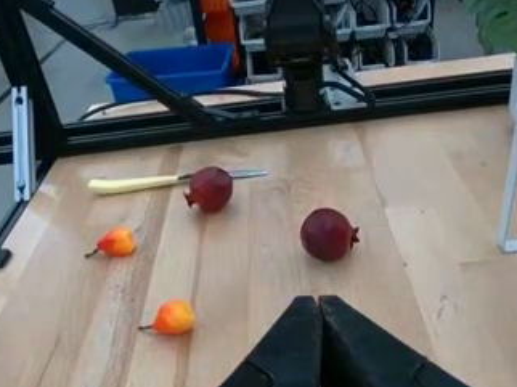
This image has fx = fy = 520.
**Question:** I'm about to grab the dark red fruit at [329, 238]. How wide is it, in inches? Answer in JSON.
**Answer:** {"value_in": 1.9}

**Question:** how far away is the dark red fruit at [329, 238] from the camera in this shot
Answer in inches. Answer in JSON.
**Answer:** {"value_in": 18.2}

